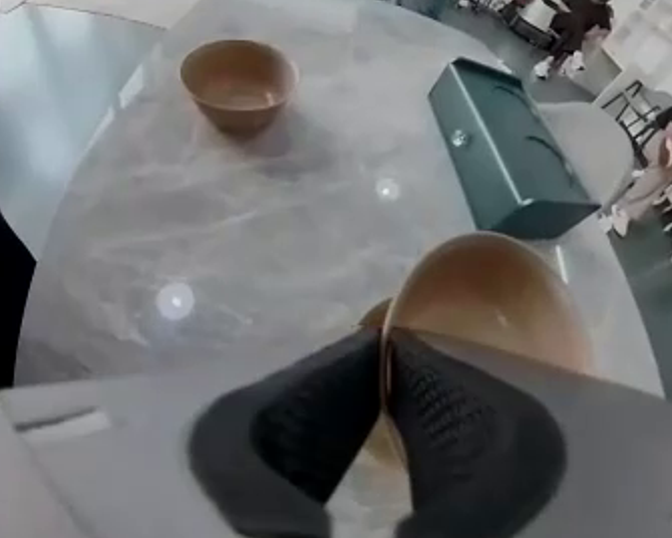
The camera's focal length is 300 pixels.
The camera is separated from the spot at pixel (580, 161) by 0.525 m.
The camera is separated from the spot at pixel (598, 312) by 0.320 m.
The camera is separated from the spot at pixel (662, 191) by 1.320 m.
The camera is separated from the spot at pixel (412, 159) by 0.331 m.
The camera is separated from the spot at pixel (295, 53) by 0.355 m.
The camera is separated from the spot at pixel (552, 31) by 2.217 m.
